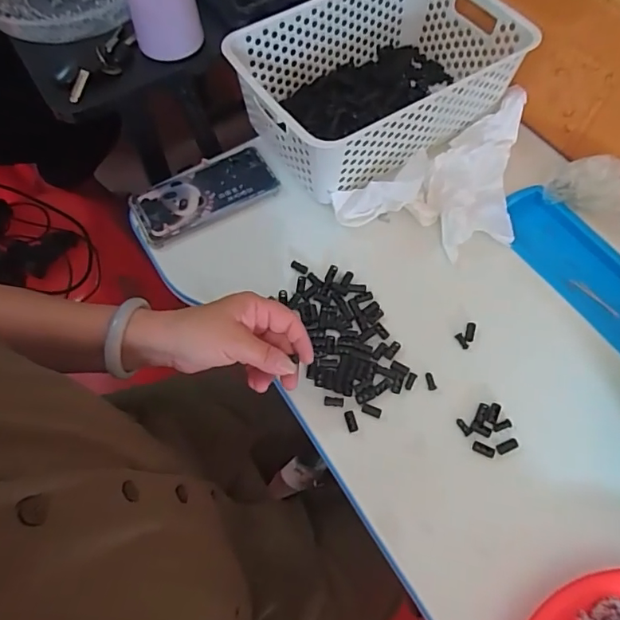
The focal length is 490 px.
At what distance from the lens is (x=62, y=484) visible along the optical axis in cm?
26.2

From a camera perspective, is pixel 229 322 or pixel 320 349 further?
pixel 320 349

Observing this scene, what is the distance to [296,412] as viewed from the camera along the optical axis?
46.6 cm

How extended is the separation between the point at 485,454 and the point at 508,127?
15.38 inches

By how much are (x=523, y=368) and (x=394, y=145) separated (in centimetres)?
27.2

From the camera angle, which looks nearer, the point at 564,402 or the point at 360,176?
the point at 564,402

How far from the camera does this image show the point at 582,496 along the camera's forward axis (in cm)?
43.7

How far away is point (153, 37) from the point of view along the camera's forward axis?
539 millimetres

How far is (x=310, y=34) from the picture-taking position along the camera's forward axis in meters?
0.611

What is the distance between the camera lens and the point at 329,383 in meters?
0.482

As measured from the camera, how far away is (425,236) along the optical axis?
0.559 meters

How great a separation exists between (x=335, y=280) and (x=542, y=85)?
0.358 meters

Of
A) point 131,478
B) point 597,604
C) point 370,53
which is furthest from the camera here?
point 370,53

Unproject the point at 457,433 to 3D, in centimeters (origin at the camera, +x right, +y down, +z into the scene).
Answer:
(13.5, 11.3, 46.0)

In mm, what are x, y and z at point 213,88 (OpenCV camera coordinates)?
(-134, -307, 667)

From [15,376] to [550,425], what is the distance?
1.433ft

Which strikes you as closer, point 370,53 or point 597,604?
point 597,604

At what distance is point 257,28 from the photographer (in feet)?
1.857

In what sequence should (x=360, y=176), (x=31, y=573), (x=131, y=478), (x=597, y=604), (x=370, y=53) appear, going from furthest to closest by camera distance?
1. (x=370, y=53)
2. (x=360, y=176)
3. (x=597, y=604)
4. (x=131, y=478)
5. (x=31, y=573)

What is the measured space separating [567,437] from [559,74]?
1.331 feet

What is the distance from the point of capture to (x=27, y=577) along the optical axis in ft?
0.715

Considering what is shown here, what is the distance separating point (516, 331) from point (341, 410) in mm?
195

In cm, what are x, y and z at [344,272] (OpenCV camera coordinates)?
(3.7, -4.0, 53.4)
